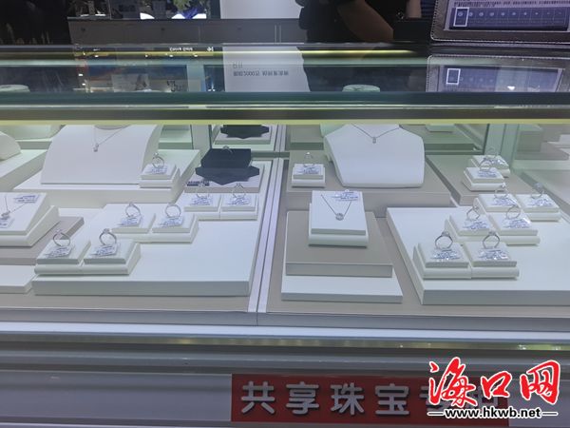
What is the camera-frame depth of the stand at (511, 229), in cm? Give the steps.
Edges: (489, 214), (539, 243)
Physical size across the view ≈ 7.4 cm
Size in the image = √((539 − 489)² + (243 − 214)²) = 58 px
Focal length ≈ 510 px
Distance = focal length × physical size / size in the image = 510 × 7.4 / 58 = 65.1 cm
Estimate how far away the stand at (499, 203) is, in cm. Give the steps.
Edges: (478, 202), (518, 202)
Physical size across the view ≈ 5.8 cm
Size in the image = 518 − 478 = 40 px
Distance = focal length × physical size / size in the image = 510 × 5.8 / 40 = 74.0 cm
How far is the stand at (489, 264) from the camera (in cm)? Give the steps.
Edges: (463, 244), (518, 276)
Physical size across the view ≈ 7.2 cm
Size in the image = √((518 − 463)² + (276 − 244)²) = 64 px
Distance = focal length × physical size / size in the image = 510 × 7.2 / 64 = 57.4 cm
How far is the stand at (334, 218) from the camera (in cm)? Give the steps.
Edges: (308, 219), (366, 219)
Physical size across the view ≈ 7.0 cm
Size in the image = 366 − 308 = 58 px
Distance = focal length × physical size / size in the image = 510 × 7.0 / 58 = 61.6 cm
